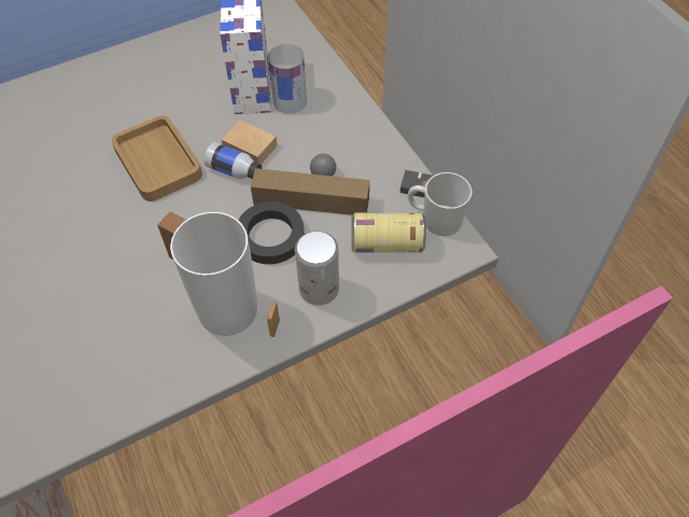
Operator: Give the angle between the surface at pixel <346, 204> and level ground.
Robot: 90 deg
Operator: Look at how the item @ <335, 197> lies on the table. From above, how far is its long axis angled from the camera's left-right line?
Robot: 8 deg
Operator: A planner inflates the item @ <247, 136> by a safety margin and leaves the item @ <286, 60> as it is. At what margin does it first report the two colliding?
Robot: 2.9 inches
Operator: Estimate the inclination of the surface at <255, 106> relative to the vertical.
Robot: 0 deg
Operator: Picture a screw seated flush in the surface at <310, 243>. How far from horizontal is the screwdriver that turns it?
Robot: 90 deg
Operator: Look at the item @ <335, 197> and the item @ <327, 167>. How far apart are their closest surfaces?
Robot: 0.7 inches
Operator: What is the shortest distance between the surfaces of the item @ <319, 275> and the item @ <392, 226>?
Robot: 1.9 inches
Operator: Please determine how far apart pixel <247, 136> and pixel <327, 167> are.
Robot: 6.9 inches
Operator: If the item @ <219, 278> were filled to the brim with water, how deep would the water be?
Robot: 7.4 inches
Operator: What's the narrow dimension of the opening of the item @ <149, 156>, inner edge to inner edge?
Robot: 3.9 inches
